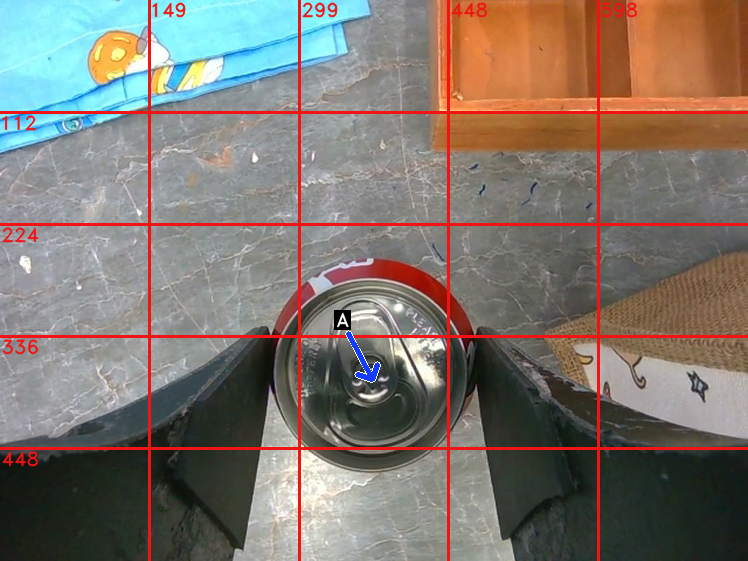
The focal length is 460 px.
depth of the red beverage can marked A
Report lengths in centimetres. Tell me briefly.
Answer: Looks like 12.6 cm.
